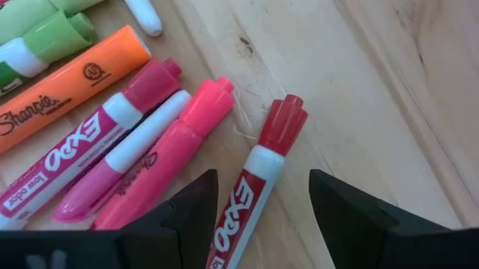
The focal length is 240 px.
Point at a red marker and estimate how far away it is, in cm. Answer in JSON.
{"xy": [257, 183], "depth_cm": 11.1}
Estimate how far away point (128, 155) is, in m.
0.12
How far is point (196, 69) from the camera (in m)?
0.13
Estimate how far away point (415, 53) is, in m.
0.13
